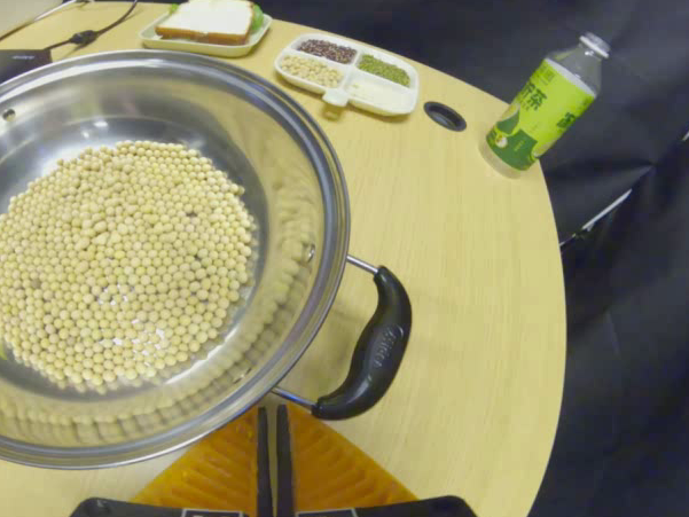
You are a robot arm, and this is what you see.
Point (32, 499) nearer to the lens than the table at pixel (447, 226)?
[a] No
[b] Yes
b
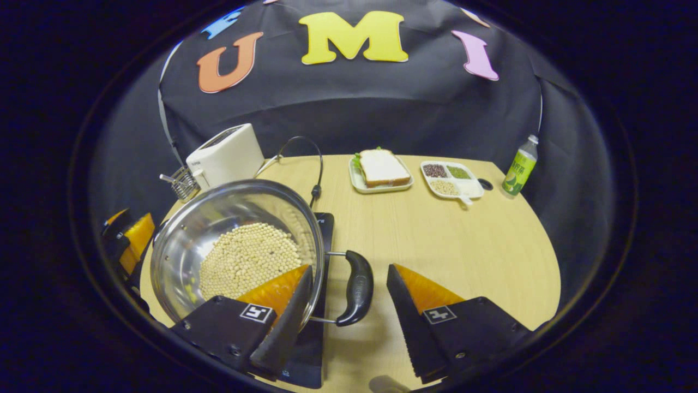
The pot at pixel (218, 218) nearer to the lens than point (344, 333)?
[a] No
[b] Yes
a
